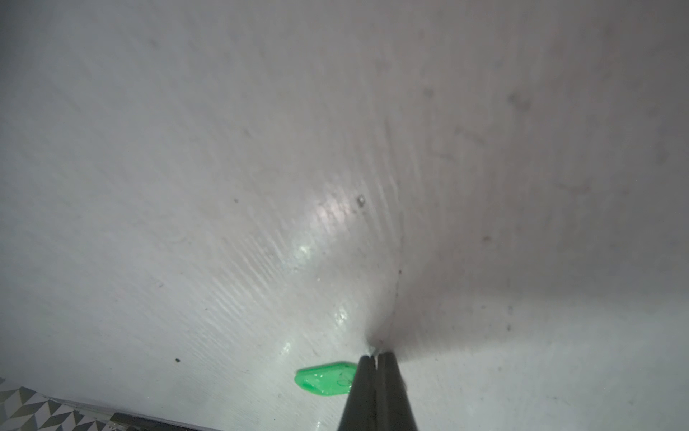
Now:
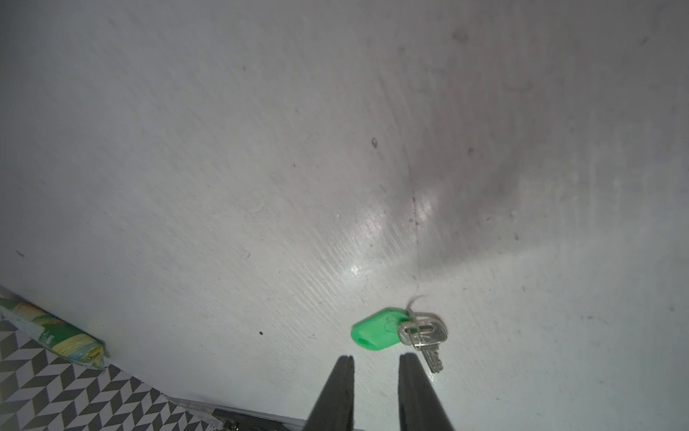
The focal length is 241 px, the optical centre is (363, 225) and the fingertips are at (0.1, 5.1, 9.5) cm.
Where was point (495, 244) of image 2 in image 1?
[482, 329]
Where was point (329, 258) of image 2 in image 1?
[277, 308]
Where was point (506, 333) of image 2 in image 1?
[468, 398]
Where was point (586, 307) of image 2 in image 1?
[554, 391]
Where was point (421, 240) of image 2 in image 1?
[398, 311]
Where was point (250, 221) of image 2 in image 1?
[164, 250]
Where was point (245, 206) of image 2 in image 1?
[156, 232]
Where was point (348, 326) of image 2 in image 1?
[292, 369]
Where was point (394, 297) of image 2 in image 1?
[354, 354]
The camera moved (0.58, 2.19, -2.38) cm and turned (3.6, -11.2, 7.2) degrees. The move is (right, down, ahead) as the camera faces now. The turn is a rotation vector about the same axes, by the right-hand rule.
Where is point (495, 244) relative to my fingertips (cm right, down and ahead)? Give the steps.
Match in image 1: (482, 329)
Lens distortion: small
With the camera's turn undone = (482, 329) rotated by (-3.6, 11.2, -7.2) degrees = (569, 342)
Disparity in y = 342 - 244 = 98 px
Pixels from centre = 342 - 225 = 117 px
Depth = (focal length * move down - pixels from centre * move ahead) / disparity = (241 * 2.19 - 117 * (-2.38)) / 98 = (527.79 - (-278.46)) / 98 = 806.25 / 98 = 8.2 cm
Right of the camera = (x - centre x) * depth / focal length = (495 - 363) * 8.2 / 241 = 4.5 cm
Down from the camera = (y - centre y) * depth / focal length = (244 - 225) * 8.2 / 241 = 0.6 cm
Offset = (right, down, depth) - fingertips = (4.5, 0.6, 8.2) - (0.1, 5.1, 9.5) = (4.4, -4.5, -1.3) cm
Between the fingers? no
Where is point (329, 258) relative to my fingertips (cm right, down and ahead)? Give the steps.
Match in image 1: (277, 308)
Lens distortion: small
With the camera's turn undone = (277, 308) rotated by (-3.6, 11.2, -7.2) degrees = (337, 328)
Disparity in y = 328 - 258 = 70 px
Pixels from centre = 328 - 225 = 103 px
Depth = (focal length * move down - pixels from centre * move ahead) / disparity = (241 * 2.19 - 103 * (-2.38)) / 70 = (527.79 - (-245.14)) / 70 = 772.93 / 70 = 11.0 cm
Right of the camera = (x - centre x) * depth / focal length = (329 - 363) * 11.0 / 241 = -1.6 cm
Down from the camera = (y - centre y) * depth / focal length = (258 - 225) * 11.0 / 241 = 1.5 cm
Offset = (right, down, depth) - fingertips = (-1.6, 1.5, 11.0) - (0.1, 5.1, 9.5) = (-1.7, -3.6, 1.5) cm
Between the fingers? no
